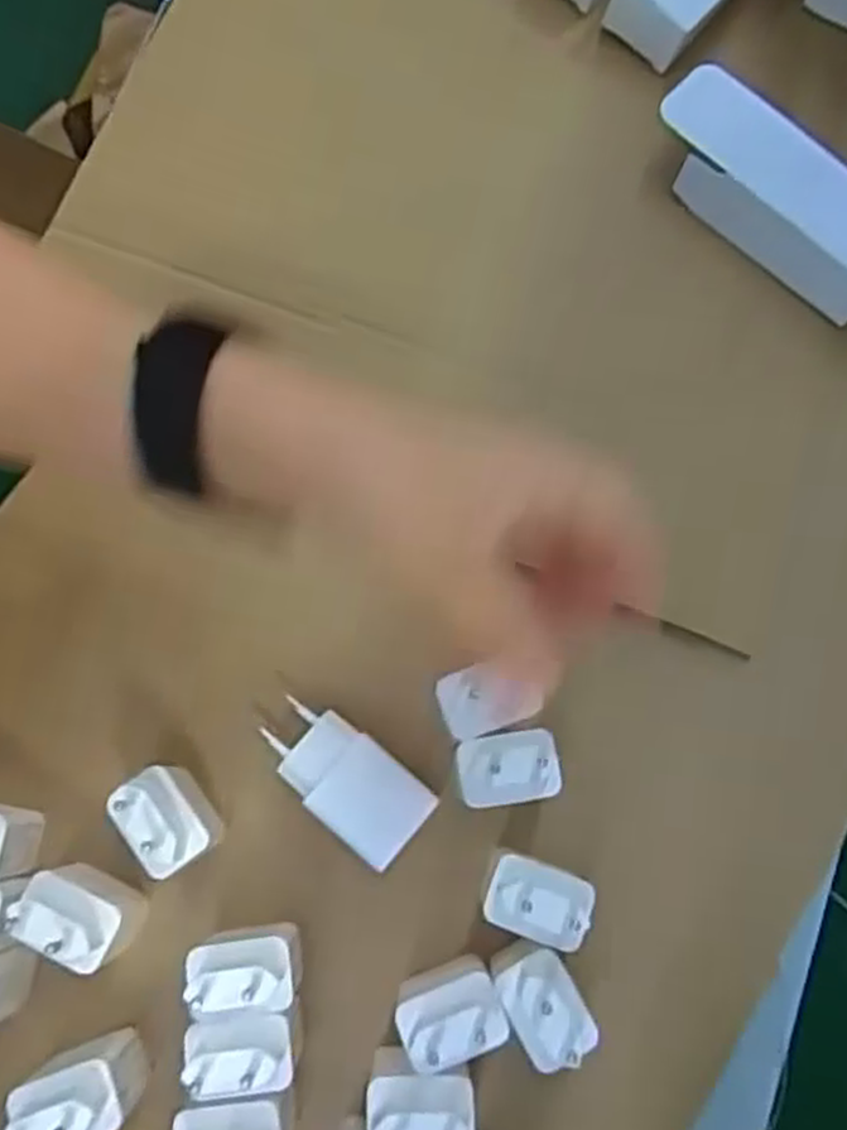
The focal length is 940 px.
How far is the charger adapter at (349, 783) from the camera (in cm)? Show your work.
Opposite edges: (259, 727), (401, 852)
Actual size: about 8.3 cm
Size in the image = sqrt((401 - 259)^2 + (852 - 727)^2) = 189 px
Depth = focal length * actual size / size in the image = 940 * 8.3 / 189 = 41.3 cm
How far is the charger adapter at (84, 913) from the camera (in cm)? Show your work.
Opposite edges: (23, 886), (128, 945)
Actual size: about 4.8 cm
Size in the image = sqrt((128 - 23)^2 + (945 - 886)^2) = 120 px
Depth = focal length * actual size / size in the image = 940 * 4.8 / 120 = 37.6 cm
